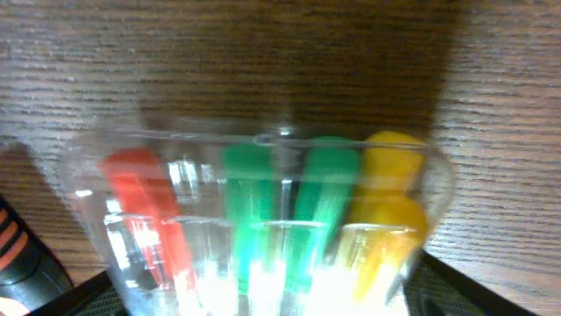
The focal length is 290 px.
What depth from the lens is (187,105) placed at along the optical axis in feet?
0.211

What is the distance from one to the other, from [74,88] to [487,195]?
110 mm

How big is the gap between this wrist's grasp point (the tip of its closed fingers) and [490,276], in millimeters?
80

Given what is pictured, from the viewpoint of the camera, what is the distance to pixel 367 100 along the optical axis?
0.064m

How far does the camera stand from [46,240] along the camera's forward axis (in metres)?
0.093

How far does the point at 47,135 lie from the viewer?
0.227 ft

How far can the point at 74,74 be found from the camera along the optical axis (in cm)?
6.0

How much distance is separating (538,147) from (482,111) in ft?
0.069

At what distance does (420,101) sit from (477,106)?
1.4 centimetres

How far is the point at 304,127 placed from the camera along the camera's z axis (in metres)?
0.067

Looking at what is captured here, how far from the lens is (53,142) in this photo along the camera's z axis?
0.070 metres

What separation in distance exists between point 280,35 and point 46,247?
10.3cm

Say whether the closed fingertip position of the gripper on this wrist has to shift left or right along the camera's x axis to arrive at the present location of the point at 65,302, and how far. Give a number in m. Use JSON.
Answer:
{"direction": "left", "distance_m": 0.045}

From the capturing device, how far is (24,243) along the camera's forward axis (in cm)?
8.7

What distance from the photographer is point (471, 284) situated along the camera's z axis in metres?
0.066

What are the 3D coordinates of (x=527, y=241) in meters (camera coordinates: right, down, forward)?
(0.082, 0.028, 0.093)

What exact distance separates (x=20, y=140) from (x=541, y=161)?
0.438 feet

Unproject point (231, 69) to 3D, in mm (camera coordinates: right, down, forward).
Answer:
(-10, -18, 60)

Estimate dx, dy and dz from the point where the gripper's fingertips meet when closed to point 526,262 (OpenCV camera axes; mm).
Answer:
(88, 2, 5)

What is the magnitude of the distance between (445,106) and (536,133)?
0.085 ft

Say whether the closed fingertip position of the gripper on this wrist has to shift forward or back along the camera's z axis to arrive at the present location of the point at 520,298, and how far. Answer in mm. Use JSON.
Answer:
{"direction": "forward", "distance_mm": 18}

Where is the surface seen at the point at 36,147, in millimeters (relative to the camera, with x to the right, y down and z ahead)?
(-61, -2, 71)
